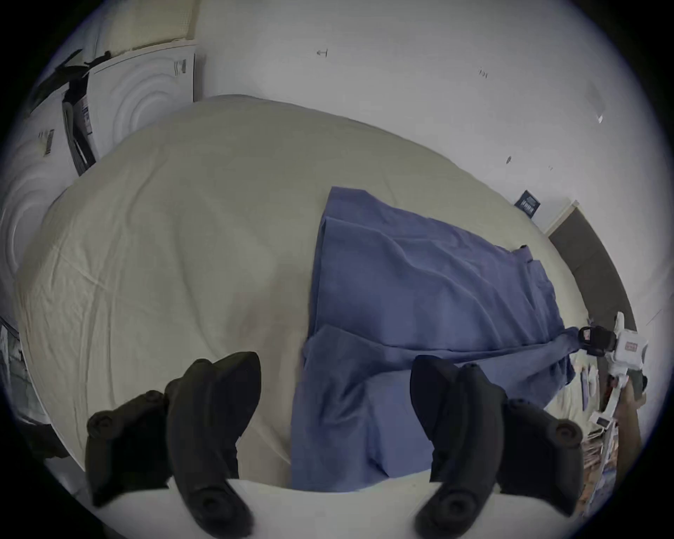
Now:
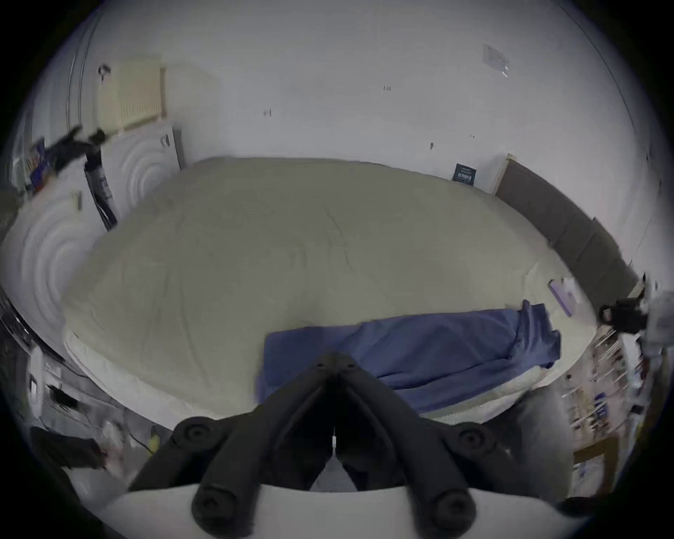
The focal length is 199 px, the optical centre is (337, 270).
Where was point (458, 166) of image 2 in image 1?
[525, 194]
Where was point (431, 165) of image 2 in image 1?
[500, 181]
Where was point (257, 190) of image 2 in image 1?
[280, 148]
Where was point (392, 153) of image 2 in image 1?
[463, 151]
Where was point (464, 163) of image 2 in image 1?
[532, 193]
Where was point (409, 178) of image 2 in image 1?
[481, 192]
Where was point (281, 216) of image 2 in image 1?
[314, 214]
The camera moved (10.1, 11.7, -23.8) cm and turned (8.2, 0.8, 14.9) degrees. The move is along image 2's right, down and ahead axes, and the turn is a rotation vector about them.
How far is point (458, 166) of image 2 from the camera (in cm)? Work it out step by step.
In image 1: (525, 194)
Lens distortion: too large to triangulate
Depth ≈ 105.0 cm
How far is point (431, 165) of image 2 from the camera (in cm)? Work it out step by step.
In image 1: (500, 181)
Lens distortion: too large to triangulate
Depth ≈ 105.9 cm
